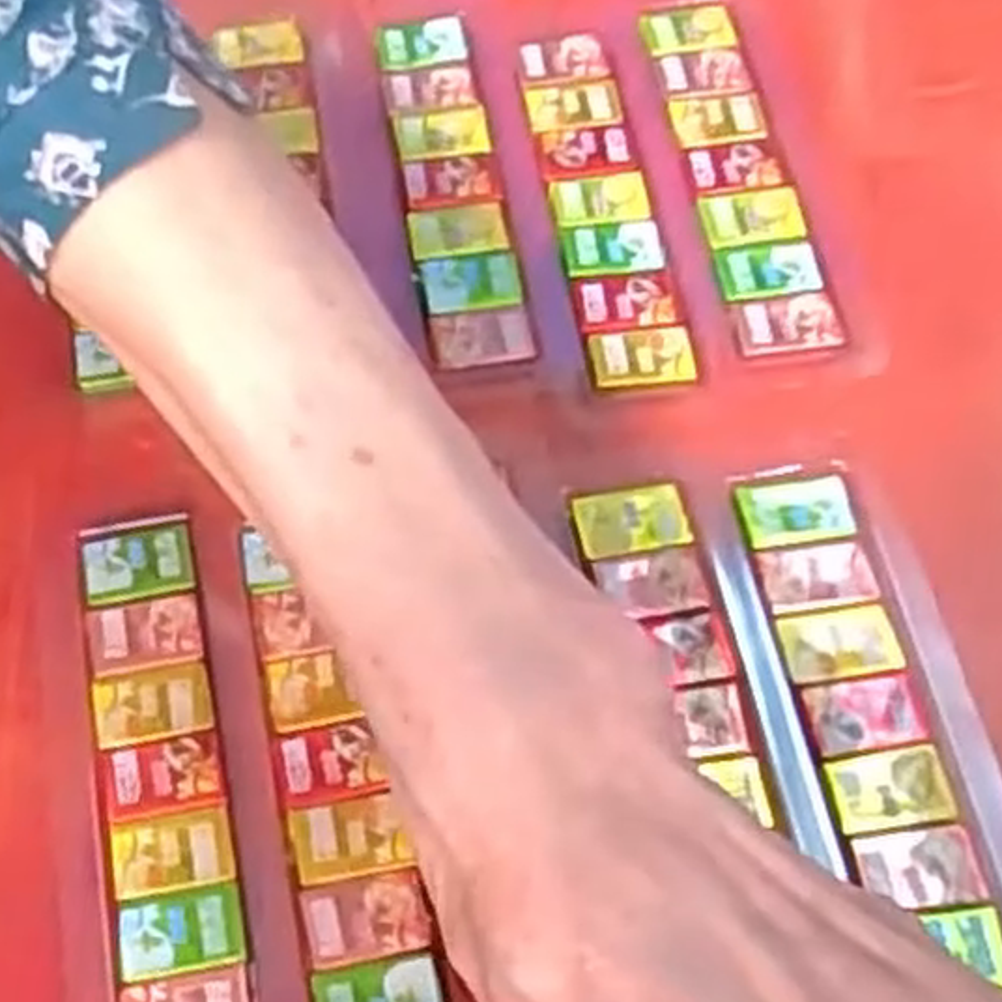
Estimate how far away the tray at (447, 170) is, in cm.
35.9
